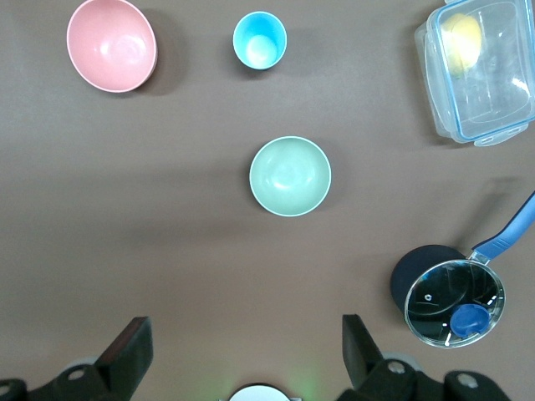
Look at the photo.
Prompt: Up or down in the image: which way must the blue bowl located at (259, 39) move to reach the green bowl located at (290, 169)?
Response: down

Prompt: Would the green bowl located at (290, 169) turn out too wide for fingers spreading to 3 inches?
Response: yes

